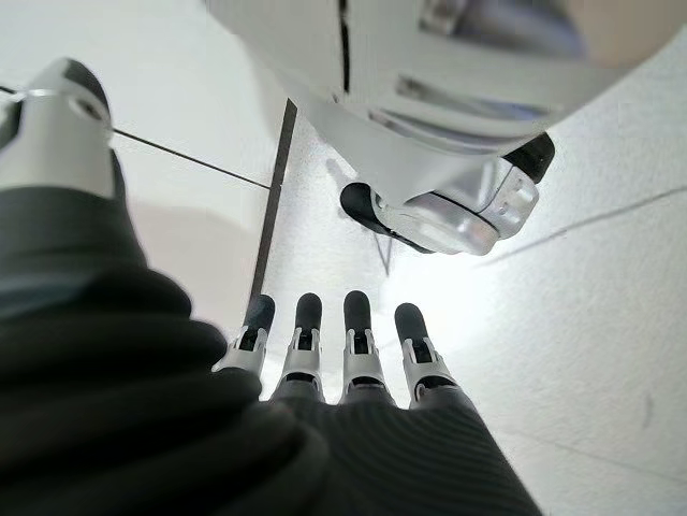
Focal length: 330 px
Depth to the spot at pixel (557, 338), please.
53.2 centimeters.
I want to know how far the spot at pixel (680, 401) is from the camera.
49.4 centimeters.
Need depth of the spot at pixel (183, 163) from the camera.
34.9 centimeters.
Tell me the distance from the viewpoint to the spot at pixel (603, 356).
51.8 centimeters.
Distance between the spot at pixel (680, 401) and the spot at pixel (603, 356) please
11.2 centimeters.
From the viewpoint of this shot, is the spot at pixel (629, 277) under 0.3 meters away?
No.
